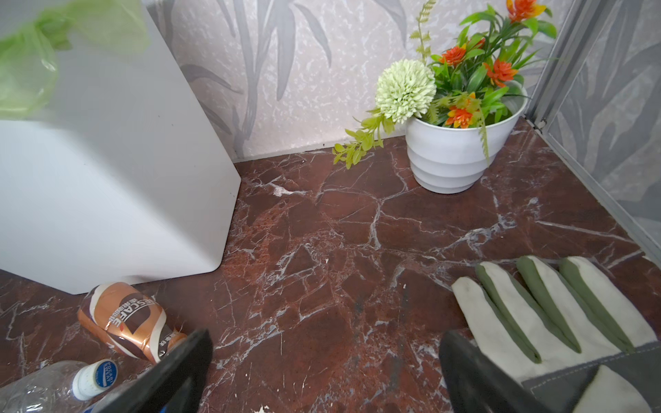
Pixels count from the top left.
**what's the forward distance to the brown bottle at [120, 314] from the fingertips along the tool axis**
Roughly 12.9 cm ahead of the tips.

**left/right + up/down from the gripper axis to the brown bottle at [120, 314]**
It's 23.1 cm to the left and 13.7 cm down.

